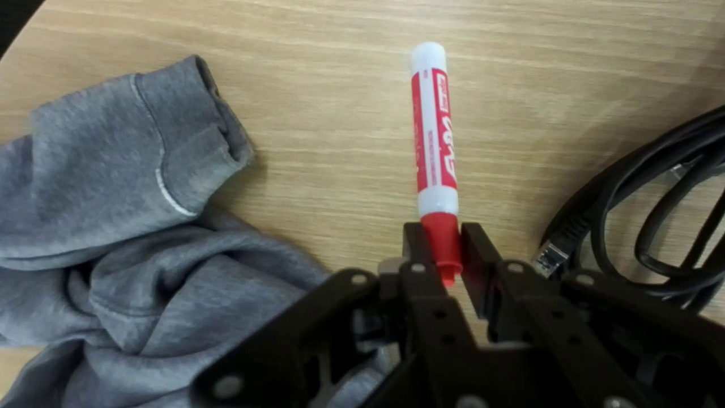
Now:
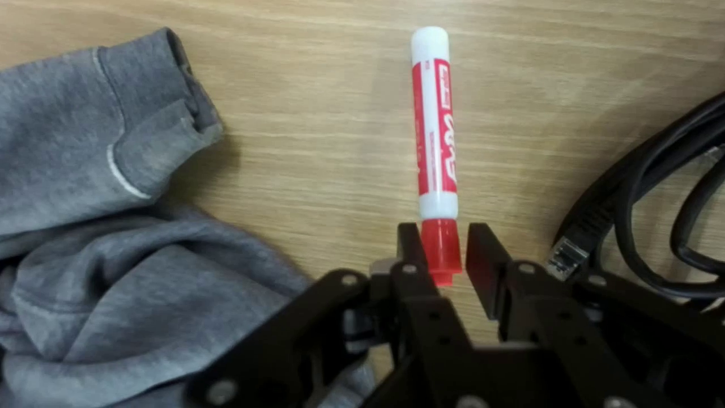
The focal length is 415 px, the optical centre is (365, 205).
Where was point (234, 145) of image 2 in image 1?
[261, 159]
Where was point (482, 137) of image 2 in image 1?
[481, 152]
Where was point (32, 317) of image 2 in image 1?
[111, 320]
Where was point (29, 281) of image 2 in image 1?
[104, 289]
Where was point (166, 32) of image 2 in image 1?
[195, 60]
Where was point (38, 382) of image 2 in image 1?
[124, 372]
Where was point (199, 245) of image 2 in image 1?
[240, 253]
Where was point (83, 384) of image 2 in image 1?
[162, 374]
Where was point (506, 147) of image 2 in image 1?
[501, 160]
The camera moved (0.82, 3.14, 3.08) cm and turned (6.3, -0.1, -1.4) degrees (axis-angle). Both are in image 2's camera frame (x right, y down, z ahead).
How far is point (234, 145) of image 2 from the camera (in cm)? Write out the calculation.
In image 1: (261, 159)
Lens distortion: small
Without the rotation = (261, 159) rotated by (-6.3, 0.1, 1.4) degrees = (263, 202)
Parallax in y = 202 − 145 = 57 px
Pixels from centre = 202 − 205 = -3 px
Depth = (focal length × move down − pixels from centre × move ahead) ÷ parallax = (415 × 3.14 − (-3) × 3.08) ÷ 57 = (1303.1 − (-9.24)) ÷ 57 = 1312.34 ÷ 57 = 23.0 cm
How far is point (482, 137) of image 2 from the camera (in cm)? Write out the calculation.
In image 1: (481, 152)
Lens distortion: small
Without the rotation = (481, 152) rotated by (-6.3, 0.1, 1.4) degrees = (482, 201)
Parallax in y = 201 − 137 = 64 px
Pixels from centre = 201 − 205 = -4 px
Depth = (focal length × move down − pixels from centre × move ahead) ÷ parallax = (415 × 3.14 − (-4) × 3.08) ÷ 64 = (1303.1 − (-12.32)) ÷ 64 = 1315.42 ÷ 64 = 20.6 cm
